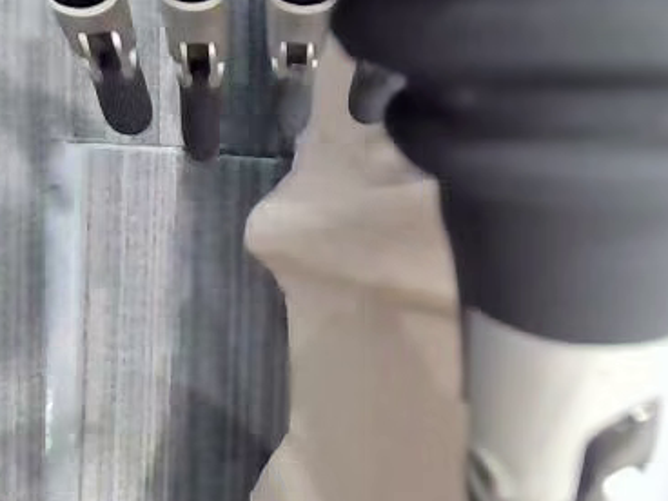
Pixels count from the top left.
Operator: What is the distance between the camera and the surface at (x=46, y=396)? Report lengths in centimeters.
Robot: 53.7 cm
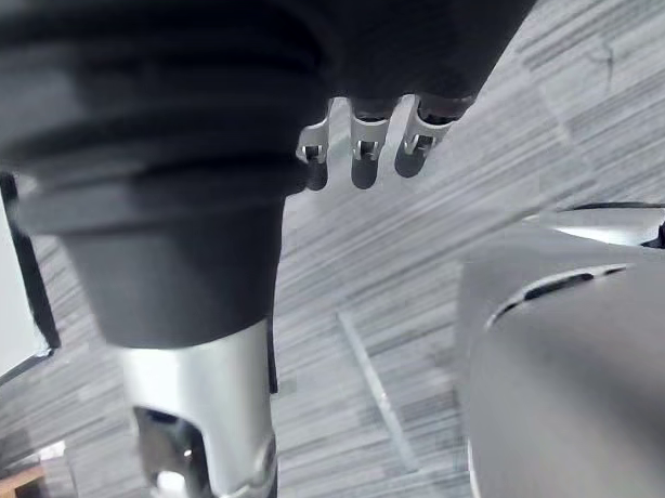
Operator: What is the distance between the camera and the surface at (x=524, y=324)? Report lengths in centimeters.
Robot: 12.8 cm
